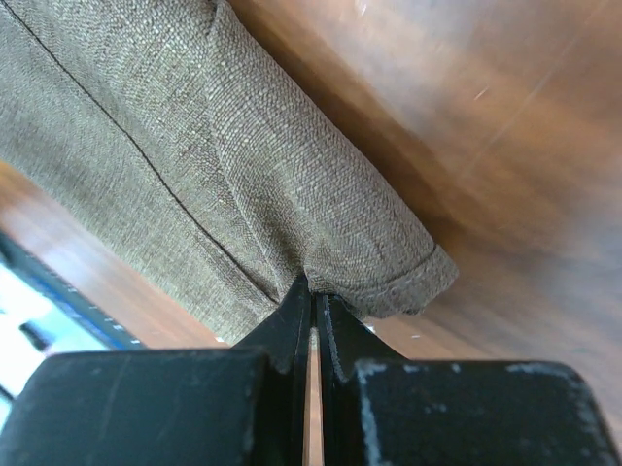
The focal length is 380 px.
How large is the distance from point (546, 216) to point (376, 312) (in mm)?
56

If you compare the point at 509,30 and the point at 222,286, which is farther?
the point at 222,286

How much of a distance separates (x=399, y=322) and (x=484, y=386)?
0.115m

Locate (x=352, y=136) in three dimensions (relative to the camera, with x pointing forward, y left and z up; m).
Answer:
(0.105, -0.009, 0.028)

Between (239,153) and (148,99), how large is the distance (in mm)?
41

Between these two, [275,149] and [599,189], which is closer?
[599,189]

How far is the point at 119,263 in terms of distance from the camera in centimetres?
27.7

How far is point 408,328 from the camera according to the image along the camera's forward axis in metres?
0.144

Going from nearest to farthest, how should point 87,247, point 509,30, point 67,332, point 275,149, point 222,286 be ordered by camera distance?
1. point 509,30
2. point 275,149
3. point 222,286
4. point 87,247
5. point 67,332

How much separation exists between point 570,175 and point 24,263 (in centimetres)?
55.2

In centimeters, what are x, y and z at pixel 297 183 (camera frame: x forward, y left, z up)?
(11.4, 0.6, 1.7)

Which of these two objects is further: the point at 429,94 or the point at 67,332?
the point at 67,332

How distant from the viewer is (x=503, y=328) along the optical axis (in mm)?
119

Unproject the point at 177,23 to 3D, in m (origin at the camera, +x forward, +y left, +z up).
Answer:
(0.107, 0.040, 0.061)

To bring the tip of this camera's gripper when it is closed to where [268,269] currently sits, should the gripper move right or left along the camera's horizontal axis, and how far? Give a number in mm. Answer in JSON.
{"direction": "left", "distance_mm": 20}

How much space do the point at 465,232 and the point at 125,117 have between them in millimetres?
133

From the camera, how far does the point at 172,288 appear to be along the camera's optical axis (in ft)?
0.671

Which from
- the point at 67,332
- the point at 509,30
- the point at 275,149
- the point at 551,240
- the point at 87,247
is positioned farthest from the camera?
the point at 67,332

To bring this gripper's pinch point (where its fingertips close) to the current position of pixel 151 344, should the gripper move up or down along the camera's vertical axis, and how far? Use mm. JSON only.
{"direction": "down", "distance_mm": 87}

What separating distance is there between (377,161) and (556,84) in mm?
45

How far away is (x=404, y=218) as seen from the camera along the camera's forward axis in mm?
107

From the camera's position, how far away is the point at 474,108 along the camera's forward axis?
83 millimetres

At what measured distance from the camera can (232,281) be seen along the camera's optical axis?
178 millimetres

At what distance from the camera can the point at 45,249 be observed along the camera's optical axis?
37.1cm

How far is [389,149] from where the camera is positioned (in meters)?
0.101

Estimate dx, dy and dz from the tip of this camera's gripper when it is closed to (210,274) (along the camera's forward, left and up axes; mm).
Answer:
(35, 51, 1)

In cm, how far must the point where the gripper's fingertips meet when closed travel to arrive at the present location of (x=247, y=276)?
3.9
